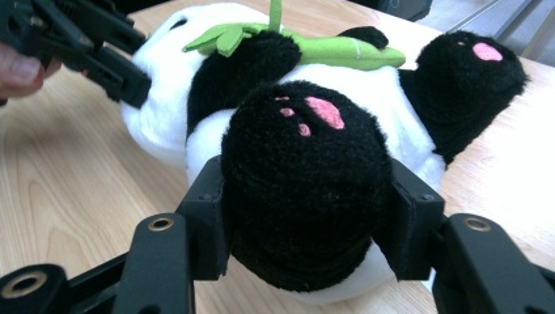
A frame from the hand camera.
Depth-wise, pixel (64, 164) or pixel (278, 237): which comes first?
Answer: Pixel (278, 237), by the look of it.
Need depth of pixel (33, 156) from the camera. Report lengths in cm.
Answer: It's roughly 24.9 centimetres from the lens.
Camera-to-pixel (76, 67) range in cm?
Answer: About 17.9 centimetres from the camera.
What's the camera's distance to pixel (392, 213) in cm?
Answer: About 7.8 centimetres from the camera.
